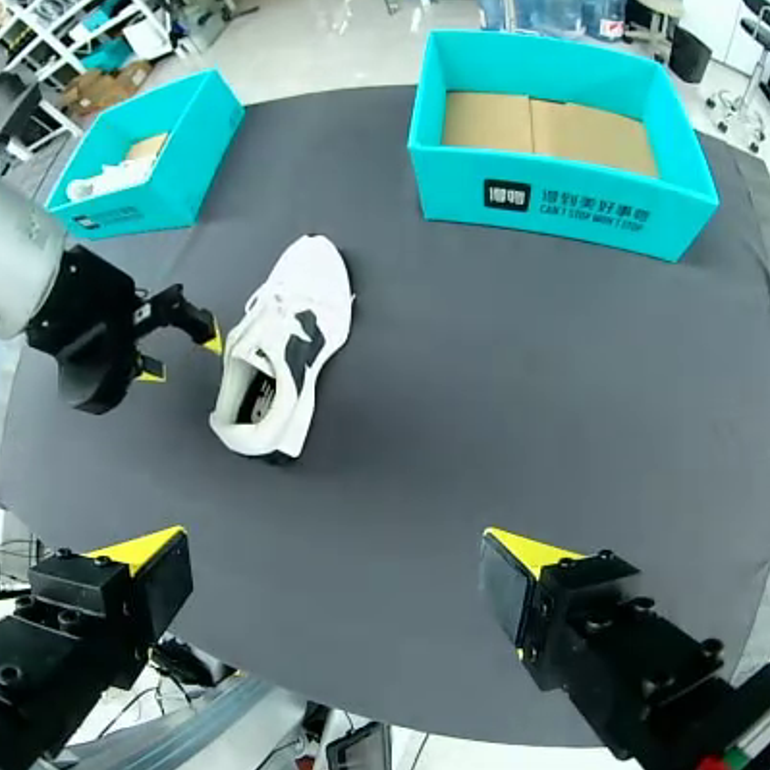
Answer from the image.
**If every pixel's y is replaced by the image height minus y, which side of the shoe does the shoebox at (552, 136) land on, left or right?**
Right

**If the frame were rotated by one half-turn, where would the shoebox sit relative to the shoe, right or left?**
Left

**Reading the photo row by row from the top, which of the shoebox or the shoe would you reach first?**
The shoebox

